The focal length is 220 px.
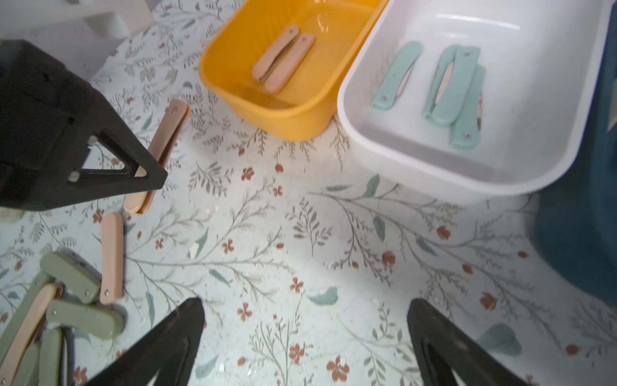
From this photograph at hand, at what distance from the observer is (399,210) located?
0.695 feet

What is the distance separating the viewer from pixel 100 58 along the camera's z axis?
0.420m

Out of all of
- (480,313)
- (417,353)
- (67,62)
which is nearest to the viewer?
(417,353)

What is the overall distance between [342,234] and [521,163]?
6.20 inches

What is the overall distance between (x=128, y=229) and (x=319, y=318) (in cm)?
25.0

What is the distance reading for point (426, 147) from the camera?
22.6 cm

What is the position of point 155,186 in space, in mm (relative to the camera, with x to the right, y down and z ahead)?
(-123, -2, 177)

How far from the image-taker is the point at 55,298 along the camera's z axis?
243 millimetres

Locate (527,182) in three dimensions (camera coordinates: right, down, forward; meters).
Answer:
(0.140, -0.004, 0.136)

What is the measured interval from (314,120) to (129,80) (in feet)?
1.199

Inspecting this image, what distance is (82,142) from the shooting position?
0.114 m

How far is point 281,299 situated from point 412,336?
0.137 m

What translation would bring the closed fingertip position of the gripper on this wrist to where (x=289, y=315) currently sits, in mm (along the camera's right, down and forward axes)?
(-16, 58, 105)

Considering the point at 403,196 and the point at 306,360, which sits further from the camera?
the point at 403,196

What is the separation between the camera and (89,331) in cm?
22.1

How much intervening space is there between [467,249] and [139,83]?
0.505 m

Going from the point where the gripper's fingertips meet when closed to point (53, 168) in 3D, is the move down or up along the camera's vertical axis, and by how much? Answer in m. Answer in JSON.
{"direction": "up", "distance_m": 0.060}

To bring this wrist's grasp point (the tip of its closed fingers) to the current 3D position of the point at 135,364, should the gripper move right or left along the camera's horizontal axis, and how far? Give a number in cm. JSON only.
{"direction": "left", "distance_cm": 4.8}

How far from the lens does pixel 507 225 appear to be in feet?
0.620

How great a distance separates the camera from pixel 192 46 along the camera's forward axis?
1.222 feet

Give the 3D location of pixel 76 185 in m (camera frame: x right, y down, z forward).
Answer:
(-0.125, -0.002, 0.118)

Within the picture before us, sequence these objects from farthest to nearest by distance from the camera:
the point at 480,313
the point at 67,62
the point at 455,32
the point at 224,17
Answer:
1. the point at 67,62
2. the point at 224,17
3. the point at 455,32
4. the point at 480,313

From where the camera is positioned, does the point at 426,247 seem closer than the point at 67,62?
Yes

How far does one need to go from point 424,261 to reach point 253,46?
31.9 cm

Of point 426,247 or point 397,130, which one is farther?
point 397,130

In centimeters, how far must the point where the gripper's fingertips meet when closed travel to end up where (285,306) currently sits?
12.1

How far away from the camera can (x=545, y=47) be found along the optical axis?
0.218 metres
